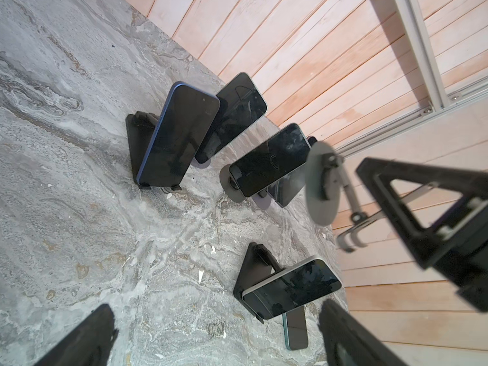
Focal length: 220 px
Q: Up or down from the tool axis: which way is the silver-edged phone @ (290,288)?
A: It's down.
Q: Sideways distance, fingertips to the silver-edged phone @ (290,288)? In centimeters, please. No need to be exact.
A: My estimate is 12 centimeters to the right.
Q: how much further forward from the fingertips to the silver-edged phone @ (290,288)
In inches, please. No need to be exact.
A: Something like 7 inches.
